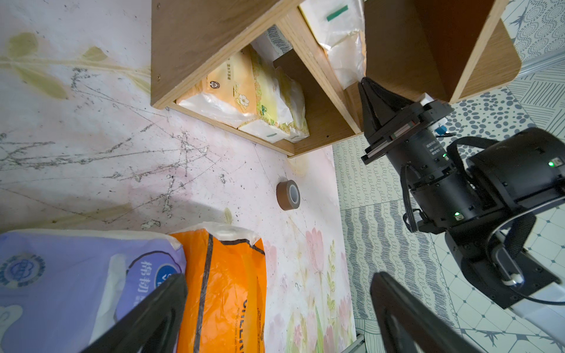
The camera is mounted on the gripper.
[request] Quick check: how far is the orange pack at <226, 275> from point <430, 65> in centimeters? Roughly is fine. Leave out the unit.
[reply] 44
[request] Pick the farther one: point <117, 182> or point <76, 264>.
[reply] point <117, 182>
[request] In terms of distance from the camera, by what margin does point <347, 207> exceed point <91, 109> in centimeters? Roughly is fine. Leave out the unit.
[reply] 65
